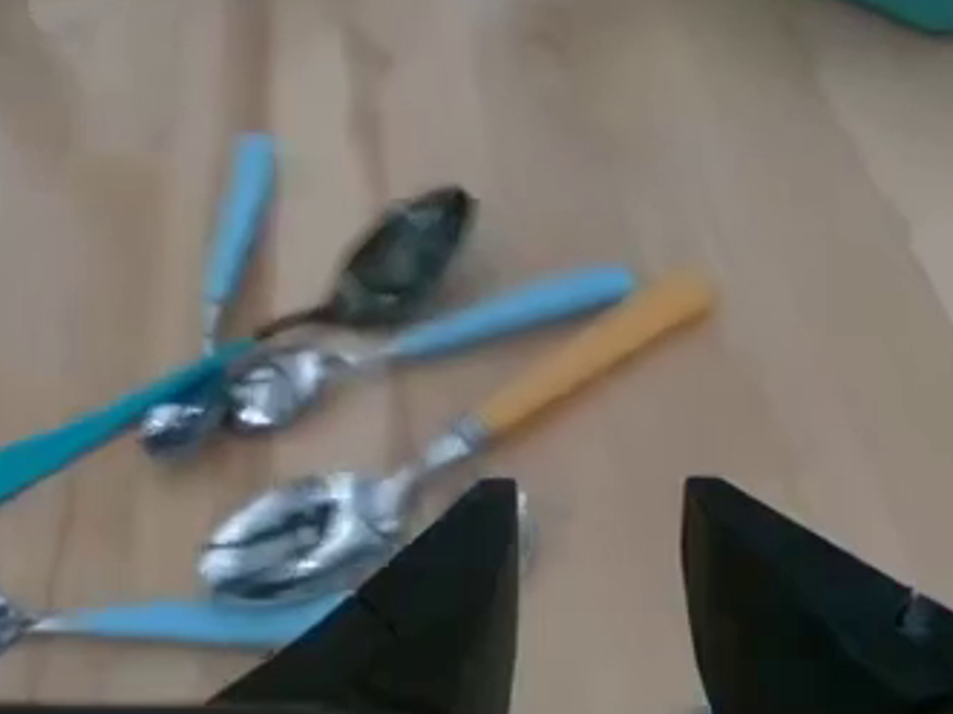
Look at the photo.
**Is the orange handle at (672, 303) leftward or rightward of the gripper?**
Right

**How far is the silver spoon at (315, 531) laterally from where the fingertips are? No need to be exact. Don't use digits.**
Left by seven centimetres

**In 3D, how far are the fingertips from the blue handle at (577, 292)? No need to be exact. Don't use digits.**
Twenty-two centimetres

